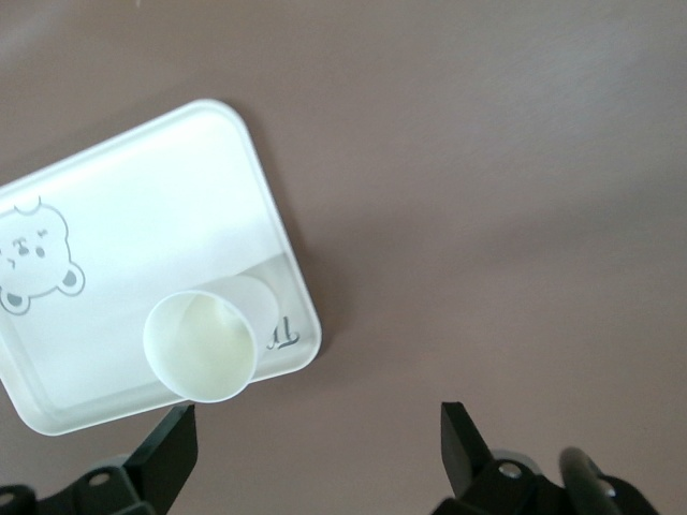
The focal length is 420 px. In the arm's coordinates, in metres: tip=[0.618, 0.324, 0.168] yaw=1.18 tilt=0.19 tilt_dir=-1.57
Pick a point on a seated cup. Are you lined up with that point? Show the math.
Seated cup: at (206, 343)
Going straight down, the gripper lands at: (367, 295)
Offset right in the image ≈ -0.122 m
Offset up in the image ≈ -0.035 m
Image right, in the arm's axes = (cos(yaw), sin(yaw)) = (cos(1.18), sin(1.18)) = (0.381, 0.925)
Image up, in the arm's axes = (-sin(yaw), cos(yaw)) = (-0.925, 0.381)
Move = offset right × image right + offset up × image up = -0.122 × (0.381, 0.925) + (-0.035) × (-0.925, 0.381) = (-0.014, -0.126) m
Target = tip + move = (0.618, 0.324) + (-0.014, -0.126) = (0.604, 0.198) m
Distance to move = √((-0.014)² + (-0.126)²) = 0.127 m
Lined up (within 0.02 m)? 0.127 ≥ 0.02, so no
